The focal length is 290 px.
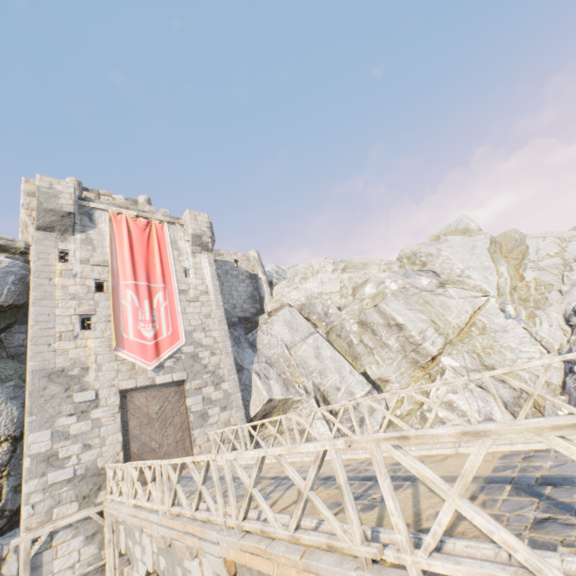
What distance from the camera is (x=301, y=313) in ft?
77.3

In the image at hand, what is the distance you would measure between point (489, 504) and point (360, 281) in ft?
72.6

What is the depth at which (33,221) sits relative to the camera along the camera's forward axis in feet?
44.2

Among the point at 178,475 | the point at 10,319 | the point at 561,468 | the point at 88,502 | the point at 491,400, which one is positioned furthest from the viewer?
the point at 491,400

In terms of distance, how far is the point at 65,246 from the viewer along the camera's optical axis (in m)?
13.8

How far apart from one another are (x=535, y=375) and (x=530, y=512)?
16548 millimetres

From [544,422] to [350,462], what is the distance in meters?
5.98

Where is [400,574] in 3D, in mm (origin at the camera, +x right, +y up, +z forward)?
(1059, -2687, 2699)

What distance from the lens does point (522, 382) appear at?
15.7m

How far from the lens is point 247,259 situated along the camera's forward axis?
84.0 feet

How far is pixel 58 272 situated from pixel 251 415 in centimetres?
1212

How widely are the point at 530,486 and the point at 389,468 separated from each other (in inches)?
102

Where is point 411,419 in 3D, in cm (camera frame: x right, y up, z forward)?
(736, -784, 1712)

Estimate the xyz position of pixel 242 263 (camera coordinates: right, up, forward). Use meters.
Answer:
(-3.95, 2.15, 25.05)

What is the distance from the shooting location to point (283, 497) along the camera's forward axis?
5875 millimetres

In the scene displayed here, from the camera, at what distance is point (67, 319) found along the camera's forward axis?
497 inches

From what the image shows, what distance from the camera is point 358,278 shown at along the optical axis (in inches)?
993

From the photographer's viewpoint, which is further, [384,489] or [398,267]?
[398,267]

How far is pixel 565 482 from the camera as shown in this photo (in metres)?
3.54

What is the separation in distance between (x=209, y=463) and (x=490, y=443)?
15.8ft

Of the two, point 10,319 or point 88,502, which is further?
point 10,319

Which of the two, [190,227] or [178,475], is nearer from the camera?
[178,475]

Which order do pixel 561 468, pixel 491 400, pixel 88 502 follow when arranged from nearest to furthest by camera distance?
pixel 561 468 → pixel 88 502 → pixel 491 400
